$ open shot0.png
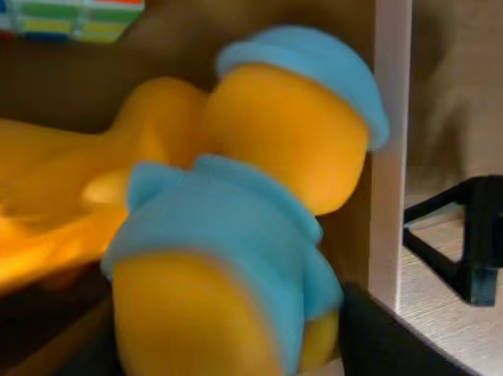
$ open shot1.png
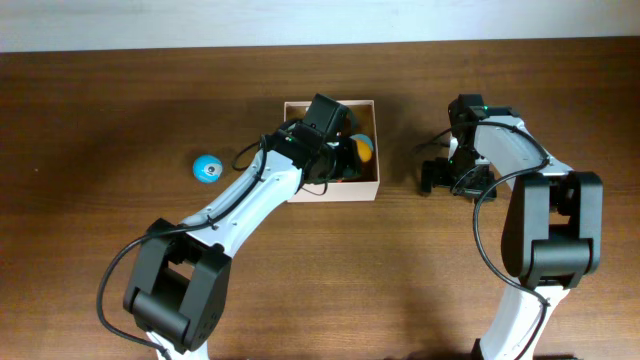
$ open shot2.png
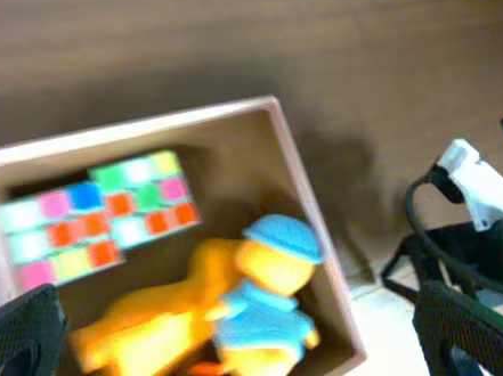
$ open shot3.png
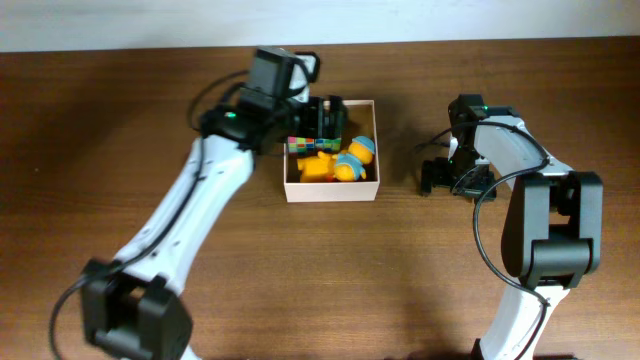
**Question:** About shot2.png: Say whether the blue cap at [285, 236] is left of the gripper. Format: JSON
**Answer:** {"estimate": false}

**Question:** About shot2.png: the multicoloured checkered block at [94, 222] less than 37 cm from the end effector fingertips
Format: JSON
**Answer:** {"estimate": true}

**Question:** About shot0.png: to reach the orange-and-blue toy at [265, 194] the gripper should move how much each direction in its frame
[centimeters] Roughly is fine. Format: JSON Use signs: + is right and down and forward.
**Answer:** {"right_cm": 1, "down_cm": -3, "forward_cm": 0}

